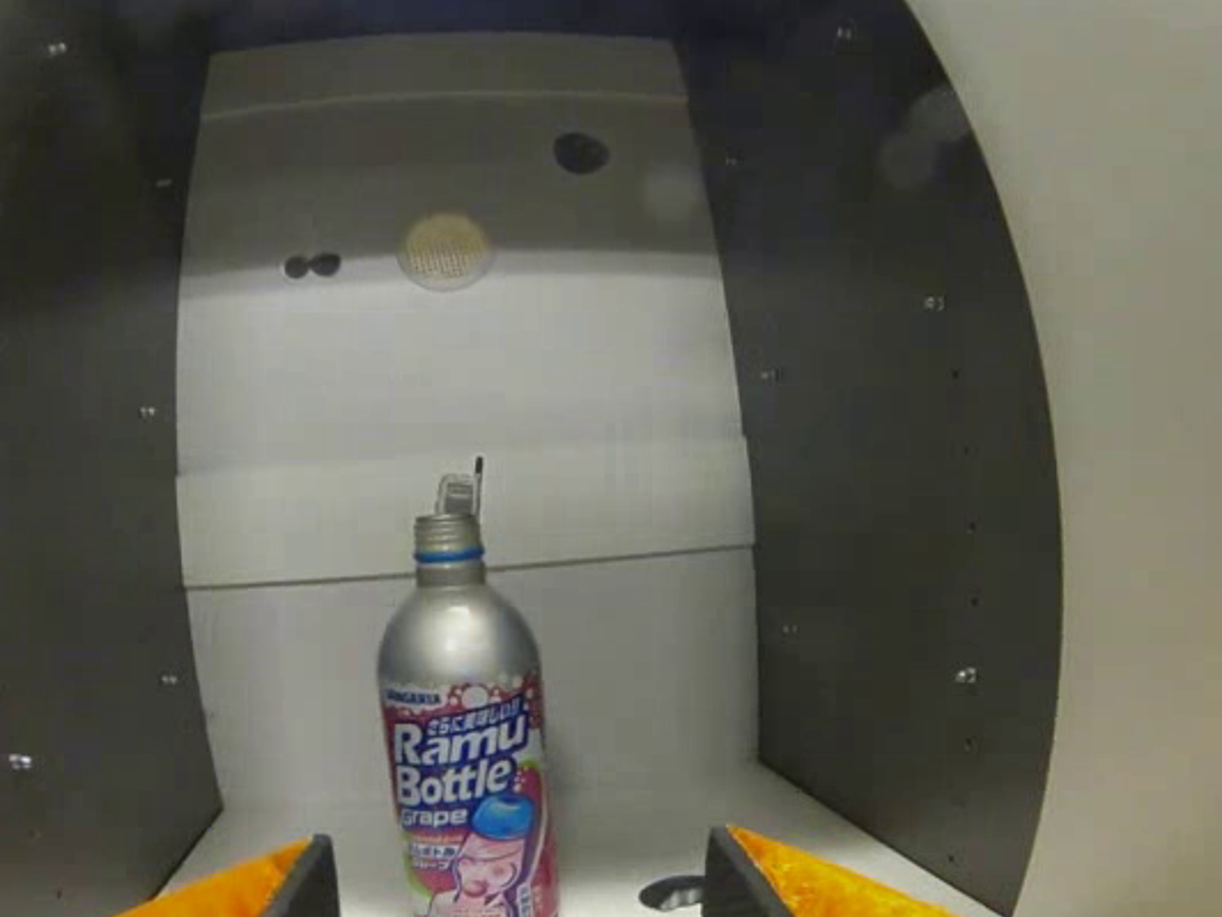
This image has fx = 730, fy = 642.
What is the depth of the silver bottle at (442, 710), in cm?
24.5
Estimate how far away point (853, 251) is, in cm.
27.4
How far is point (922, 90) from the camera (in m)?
0.20
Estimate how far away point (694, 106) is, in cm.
41.9
